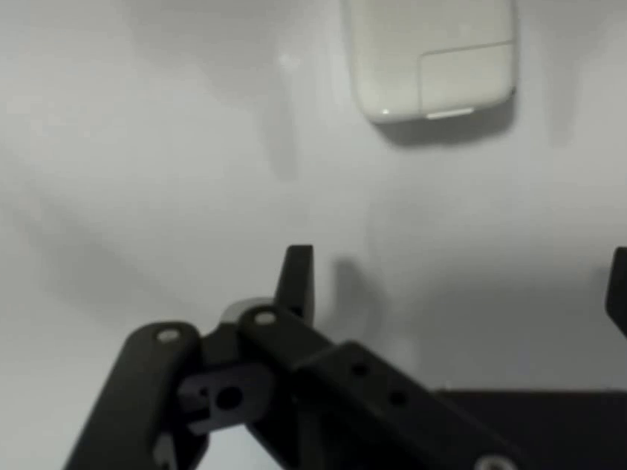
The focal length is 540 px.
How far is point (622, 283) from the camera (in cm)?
15.2
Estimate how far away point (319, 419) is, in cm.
9.5
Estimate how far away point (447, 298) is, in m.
0.207
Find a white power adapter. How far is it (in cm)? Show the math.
Pixel: (429, 18)
Edge pixels: (345, 39), (517, 20)
Size in the image = √((517 − 345)² + (39 − 20)²) = 173 px
Physical size ≈ 4.7 cm
Distance = focal length × physical size / size in the image = 540 × 4.7 / 173 = 14.7 cm
